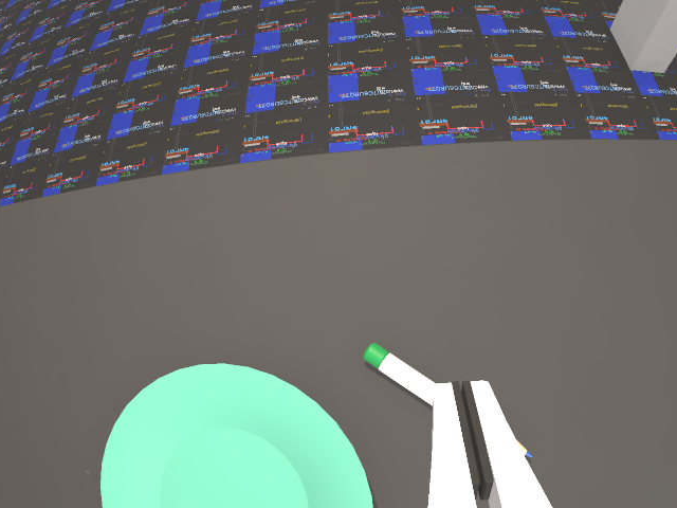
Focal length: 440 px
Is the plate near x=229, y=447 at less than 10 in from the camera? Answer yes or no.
Yes.
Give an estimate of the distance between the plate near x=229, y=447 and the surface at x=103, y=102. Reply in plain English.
Just about 62.9 in.
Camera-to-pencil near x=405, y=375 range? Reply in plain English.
8.2 in from the camera.
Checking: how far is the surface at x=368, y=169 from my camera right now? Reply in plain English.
10.2 in or so.
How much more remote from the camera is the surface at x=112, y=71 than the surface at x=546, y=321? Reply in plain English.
About 49.4 in.
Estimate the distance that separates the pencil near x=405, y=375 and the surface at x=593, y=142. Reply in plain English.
Looks like 7.5 in.
